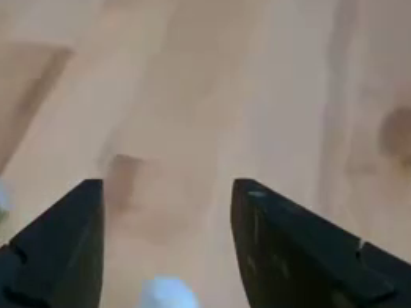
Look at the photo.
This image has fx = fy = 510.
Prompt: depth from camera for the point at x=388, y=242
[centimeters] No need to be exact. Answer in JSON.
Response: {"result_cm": 20}

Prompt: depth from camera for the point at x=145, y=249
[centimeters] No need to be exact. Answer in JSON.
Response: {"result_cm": 20}

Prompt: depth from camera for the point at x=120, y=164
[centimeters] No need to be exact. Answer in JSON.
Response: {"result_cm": 22}

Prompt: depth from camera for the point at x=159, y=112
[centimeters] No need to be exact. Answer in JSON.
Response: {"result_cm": 23}

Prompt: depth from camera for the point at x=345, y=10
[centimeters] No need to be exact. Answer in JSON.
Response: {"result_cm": 27}

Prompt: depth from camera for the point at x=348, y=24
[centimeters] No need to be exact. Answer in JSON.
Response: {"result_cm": 26}

